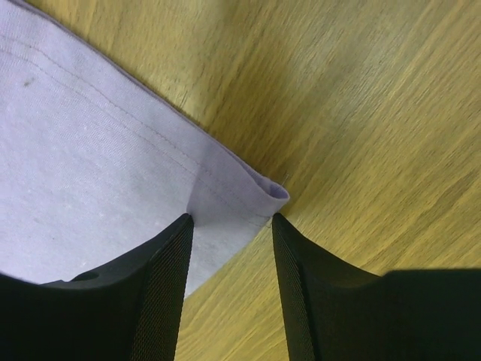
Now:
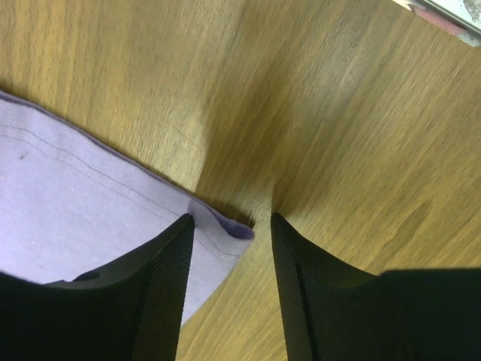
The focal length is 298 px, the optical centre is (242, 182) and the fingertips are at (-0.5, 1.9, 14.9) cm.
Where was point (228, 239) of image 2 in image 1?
[262, 197]
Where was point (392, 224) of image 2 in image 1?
[433, 193]
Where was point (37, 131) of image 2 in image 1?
[50, 51]
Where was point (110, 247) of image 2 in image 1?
[121, 200]
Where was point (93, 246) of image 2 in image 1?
[101, 199]
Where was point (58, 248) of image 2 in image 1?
[60, 200]
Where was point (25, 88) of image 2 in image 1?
out of view
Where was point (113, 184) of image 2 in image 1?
[136, 125]
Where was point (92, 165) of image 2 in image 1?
[113, 100]
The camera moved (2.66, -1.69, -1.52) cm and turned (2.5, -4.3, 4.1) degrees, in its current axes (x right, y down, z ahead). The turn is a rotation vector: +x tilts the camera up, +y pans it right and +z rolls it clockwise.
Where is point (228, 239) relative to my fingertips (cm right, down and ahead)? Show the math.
Same point in image 1: (262, 197)
Lens distortion: small
Corrected for the turn = (262, 197) rotated by (-2.5, 4.3, -4.1) degrees = (286, 208)
Parallax in x = 286 − 228 = 58 px
Pixels from centre = 286 − 242 = 44 px
Depth = (focal length × move right − pixels from centre × move ahead) / parallax = (298 × 2.66 − 44 × (-1.52)) / 58 = (792.68 − (-66.88)) / 58 = 859.56 / 58 = 14.8 cm
Right of the camera = (x − centre x) × depth / focal length = (228 − 242) × 14.8 / 298 = -0.7 cm
Down from the camera = (y − centre y) × depth / focal length = (239 − 182) × 14.8 / 298 = 2.8 cm
Offset = (right, down, depth) − fingertips = (-0.7, 2.8, 14.8) − (-0.5, 1.9, 14.9) = (-0.2, 0.9, -0.1) cm
Would closing now pinch that exact spot? yes
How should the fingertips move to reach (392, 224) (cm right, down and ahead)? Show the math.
Same point in image 1: (433, 193)
Lens distortion: small
Corrected for the turn = (433, 193) rotated by (-2.5, 4.3, -4.1) degrees = (467, 192)
Parallax in x = 467 − 392 = 75 px
Pixels from centre = 467 − 242 = 225 px
Depth = (focal length × move right − pixels from centre × move ahead) / parallax = (298 × 2.66 − 225 × (-1.52)) / 75 = (792.68 − (-342)) / 75 = 1134.68 / 75 = 15.1 cm
Right of the camera ≈ 7.7 cm
Down from the camera ≈ 2.1 cm
Offset = (right, down, depth) − fingertips = (7.7, 2.1, 15.1) − (-0.5, 1.9, 14.9) = (8.2, 0.2, 0.2) cm
Would closing now pinch that exact spot? no
